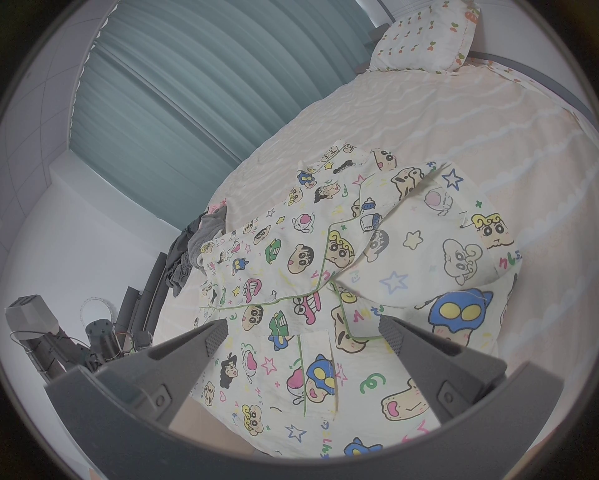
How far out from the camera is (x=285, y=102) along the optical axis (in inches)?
43.12

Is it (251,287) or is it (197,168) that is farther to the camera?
(197,168)

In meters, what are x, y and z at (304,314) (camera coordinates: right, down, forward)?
(0.006, 0.093, 0.193)

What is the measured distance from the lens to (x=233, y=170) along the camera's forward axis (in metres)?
1.55

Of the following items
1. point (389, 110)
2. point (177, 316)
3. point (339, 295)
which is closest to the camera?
point (339, 295)

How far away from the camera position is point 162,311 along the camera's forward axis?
732 mm

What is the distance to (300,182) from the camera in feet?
1.10

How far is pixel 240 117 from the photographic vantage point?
1159 millimetres

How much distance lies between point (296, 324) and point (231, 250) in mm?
281

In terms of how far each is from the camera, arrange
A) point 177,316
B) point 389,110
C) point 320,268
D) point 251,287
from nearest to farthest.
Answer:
point 320,268
point 251,287
point 389,110
point 177,316

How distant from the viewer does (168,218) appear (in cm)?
201.5

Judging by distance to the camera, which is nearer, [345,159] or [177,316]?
[345,159]

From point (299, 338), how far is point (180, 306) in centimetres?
62.5

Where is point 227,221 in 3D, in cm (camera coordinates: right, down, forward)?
(-27.8, -7.2, 58.8)

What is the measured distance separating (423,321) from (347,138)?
16.06 inches

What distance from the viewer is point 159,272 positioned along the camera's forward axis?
1.76 meters

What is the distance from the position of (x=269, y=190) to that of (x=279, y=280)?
0.33m

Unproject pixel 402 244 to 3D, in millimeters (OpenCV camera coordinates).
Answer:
(113, 5, 159)

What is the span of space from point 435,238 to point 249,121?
1.60 meters

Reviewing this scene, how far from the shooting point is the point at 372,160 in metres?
0.22

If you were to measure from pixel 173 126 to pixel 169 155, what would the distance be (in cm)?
34.5

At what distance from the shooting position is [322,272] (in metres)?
0.19

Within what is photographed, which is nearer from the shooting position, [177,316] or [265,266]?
[265,266]
